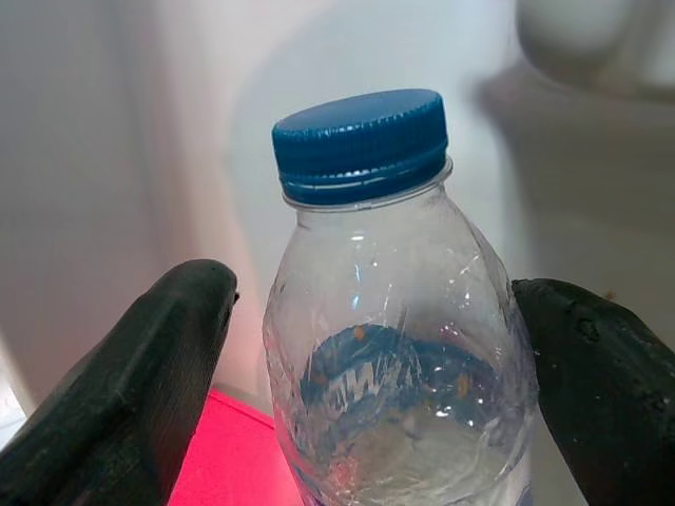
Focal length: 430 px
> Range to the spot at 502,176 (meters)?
0.112
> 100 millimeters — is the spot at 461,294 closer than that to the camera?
Yes.
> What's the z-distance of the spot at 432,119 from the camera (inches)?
2.5
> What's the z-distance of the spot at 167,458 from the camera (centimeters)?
6.8
